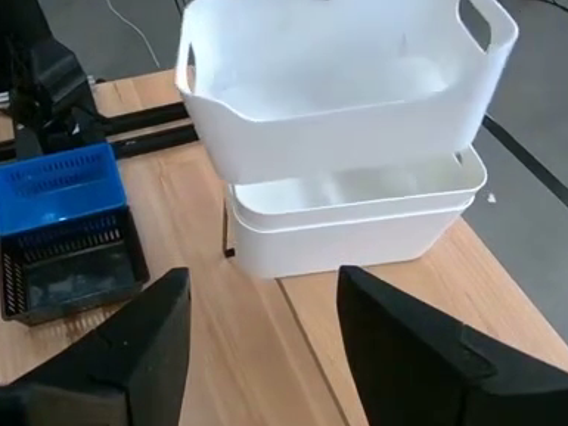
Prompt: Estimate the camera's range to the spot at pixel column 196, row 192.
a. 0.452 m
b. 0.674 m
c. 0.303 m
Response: b. 0.674 m

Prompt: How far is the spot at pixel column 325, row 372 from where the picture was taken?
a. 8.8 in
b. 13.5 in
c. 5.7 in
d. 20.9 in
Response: d. 20.9 in

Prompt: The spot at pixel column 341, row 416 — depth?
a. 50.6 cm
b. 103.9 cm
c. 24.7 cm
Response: a. 50.6 cm

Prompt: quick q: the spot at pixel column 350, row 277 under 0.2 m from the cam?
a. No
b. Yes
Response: b. Yes

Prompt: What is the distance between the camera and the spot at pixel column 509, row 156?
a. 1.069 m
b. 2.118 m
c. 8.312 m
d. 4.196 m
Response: b. 2.118 m

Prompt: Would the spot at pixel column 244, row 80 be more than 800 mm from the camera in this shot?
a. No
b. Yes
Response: a. No

